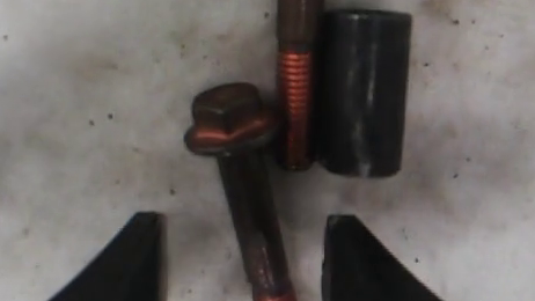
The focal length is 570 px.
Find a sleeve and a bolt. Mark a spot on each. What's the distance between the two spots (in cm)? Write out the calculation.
Sleeve: pixel (364, 94), depth ≈ 11.5 cm
Bolt: pixel (257, 243), depth ≈ 12.5 cm
Gap across the image ≈ 3.9 cm
Depth gap = 12.5 − 11.5 = 1.0 cm
Straight-line distance = √(gap across the image² + depth gap²) = √(3.9² + 1.0²) = 4.0 cm
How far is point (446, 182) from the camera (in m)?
0.139
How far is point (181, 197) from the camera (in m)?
0.129
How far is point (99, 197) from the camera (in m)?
0.126
